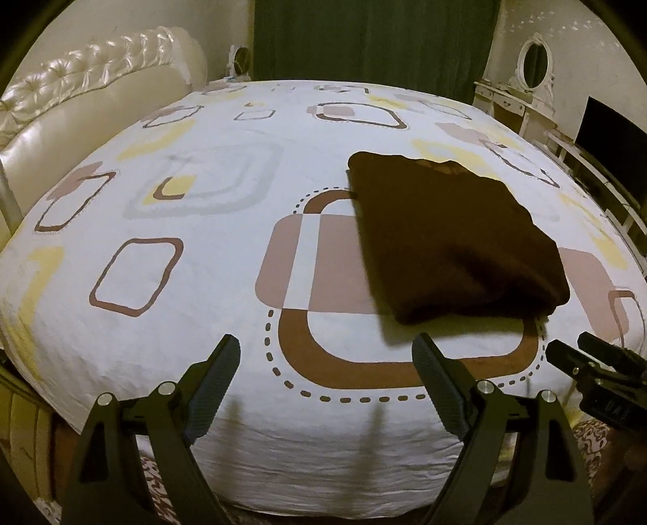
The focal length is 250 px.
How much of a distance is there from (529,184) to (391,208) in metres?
0.443

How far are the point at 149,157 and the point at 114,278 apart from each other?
0.382 metres

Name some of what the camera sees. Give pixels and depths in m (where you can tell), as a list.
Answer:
- oval mirror [533,65]
- dark screen [614,137]
- cream tufted headboard [93,105]
- dark brown garment [452,238]: 0.190 m
- patterned bed sheet [194,225]: 0.254 m

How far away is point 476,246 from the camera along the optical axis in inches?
7.08

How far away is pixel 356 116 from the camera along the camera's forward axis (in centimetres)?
55.0

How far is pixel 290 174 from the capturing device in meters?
0.327

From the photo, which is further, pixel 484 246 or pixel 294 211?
pixel 294 211

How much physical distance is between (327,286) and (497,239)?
0.534 ft

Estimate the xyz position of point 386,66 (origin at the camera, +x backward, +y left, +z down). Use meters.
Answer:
(-1.912, -0.644, -2.176)

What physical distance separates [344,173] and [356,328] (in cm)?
23.5

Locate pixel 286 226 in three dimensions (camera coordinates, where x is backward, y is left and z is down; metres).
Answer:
(-0.252, 0.040, -0.046)

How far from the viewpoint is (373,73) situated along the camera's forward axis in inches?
78.20

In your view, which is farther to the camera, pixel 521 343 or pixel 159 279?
pixel 159 279

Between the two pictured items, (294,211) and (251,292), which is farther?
(294,211)

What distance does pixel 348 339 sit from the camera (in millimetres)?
175

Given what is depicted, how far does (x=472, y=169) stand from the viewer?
15.51 inches

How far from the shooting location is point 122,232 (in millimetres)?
248

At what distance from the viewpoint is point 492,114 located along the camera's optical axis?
1.771 m
